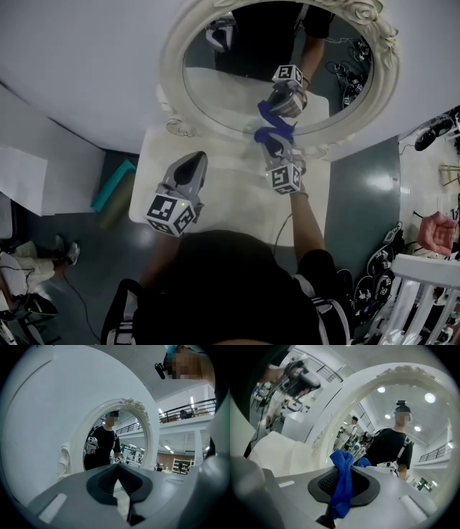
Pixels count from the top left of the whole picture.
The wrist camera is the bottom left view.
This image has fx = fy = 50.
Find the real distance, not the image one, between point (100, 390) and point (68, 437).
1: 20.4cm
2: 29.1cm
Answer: 2
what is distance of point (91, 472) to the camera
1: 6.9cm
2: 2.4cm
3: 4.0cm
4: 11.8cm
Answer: 1
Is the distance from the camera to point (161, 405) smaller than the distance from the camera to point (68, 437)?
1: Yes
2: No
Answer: 2
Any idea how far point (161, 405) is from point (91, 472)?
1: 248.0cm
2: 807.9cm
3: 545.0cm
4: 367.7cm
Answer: 3
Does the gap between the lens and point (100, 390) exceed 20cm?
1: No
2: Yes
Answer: 2
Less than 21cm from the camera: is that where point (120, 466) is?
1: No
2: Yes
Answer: 2
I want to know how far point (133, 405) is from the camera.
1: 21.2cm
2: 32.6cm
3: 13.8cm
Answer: 2
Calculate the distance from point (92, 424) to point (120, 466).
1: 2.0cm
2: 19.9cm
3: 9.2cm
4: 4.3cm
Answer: 2
